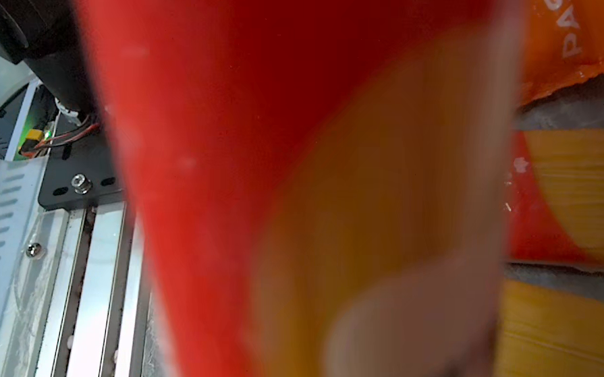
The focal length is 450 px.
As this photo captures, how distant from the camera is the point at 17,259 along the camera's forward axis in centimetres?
32.8

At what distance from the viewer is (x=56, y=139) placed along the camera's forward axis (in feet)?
1.19

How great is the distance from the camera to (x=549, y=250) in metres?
0.23

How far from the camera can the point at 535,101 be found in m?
0.30

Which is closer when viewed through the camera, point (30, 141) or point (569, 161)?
point (569, 161)

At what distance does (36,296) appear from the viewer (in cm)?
30.8

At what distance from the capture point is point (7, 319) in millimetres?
305

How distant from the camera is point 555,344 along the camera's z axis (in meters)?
0.20

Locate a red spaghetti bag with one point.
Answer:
[307, 103]

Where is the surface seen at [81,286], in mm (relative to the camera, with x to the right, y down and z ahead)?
(-142, 61, 315)

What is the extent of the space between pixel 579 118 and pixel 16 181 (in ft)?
1.33

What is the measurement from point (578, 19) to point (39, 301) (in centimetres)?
38.1

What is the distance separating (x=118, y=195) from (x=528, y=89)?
0.29m

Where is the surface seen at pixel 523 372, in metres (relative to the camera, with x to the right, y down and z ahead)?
(0.101, 0.078, 0.193)

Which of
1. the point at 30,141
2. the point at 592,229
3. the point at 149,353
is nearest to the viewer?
the point at 592,229

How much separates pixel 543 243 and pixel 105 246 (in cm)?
27.4

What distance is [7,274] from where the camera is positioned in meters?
0.32

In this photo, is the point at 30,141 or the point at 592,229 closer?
the point at 592,229
